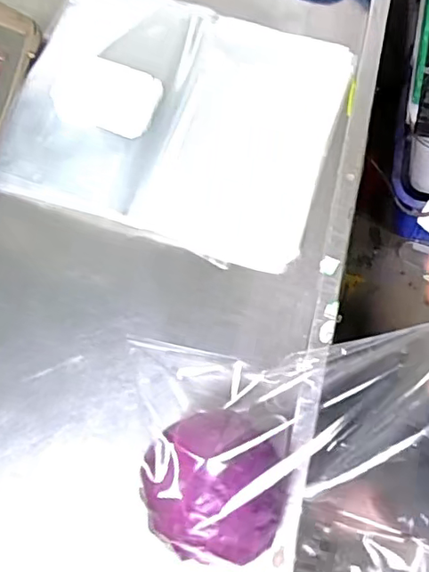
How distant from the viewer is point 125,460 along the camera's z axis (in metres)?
0.58

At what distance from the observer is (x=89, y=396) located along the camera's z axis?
0.58 m

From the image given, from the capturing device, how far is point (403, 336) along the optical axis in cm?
43.2

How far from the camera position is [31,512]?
58.4cm

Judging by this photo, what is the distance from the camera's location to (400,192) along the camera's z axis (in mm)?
1075

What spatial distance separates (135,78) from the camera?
611mm

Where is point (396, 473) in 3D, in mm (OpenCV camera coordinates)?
(150, 151, 461)

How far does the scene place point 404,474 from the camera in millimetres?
459

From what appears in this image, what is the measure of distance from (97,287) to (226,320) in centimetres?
13.5

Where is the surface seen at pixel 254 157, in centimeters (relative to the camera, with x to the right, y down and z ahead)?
(4.7, -14.2, 61.1)

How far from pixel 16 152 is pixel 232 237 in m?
0.24

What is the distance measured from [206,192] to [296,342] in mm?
185

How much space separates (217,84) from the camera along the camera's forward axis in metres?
0.62

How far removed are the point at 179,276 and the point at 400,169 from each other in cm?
69.3

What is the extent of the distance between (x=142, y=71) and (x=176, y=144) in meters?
0.09

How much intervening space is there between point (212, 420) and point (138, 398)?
0.12 m

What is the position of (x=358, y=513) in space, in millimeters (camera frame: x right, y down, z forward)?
(117, 178, 459)

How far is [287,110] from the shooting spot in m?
0.62
